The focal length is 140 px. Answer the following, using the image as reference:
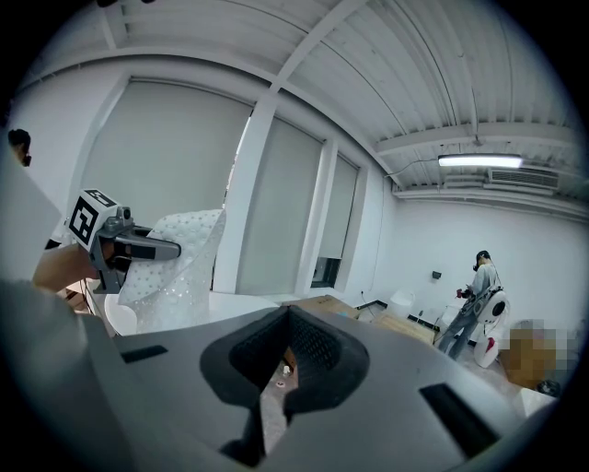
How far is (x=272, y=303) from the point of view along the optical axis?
124.0cm

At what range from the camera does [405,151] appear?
159.7 cm

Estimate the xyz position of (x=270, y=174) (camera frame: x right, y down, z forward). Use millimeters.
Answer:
(-233, -663, 1367)

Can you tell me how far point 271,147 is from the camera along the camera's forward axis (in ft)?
4.319

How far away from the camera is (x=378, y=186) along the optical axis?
6.962ft

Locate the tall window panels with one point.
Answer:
(285, 204)

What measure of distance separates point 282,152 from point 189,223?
1500mm

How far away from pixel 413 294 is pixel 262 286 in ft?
8.762

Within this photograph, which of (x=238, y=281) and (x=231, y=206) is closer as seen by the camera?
(x=231, y=206)

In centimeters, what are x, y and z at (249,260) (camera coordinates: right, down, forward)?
(-44.3, 23.0, 140.5)

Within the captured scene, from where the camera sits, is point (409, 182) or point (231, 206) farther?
point (409, 182)

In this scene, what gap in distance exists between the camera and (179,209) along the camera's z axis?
1027 millimetres

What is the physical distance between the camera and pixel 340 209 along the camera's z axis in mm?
1978

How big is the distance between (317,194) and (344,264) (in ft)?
3.858

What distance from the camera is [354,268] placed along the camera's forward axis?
2054 mm

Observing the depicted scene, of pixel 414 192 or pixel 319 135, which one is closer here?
pixel 319 135

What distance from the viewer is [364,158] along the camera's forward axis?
6.069 ft

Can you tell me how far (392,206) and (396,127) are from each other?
1600 millimetres
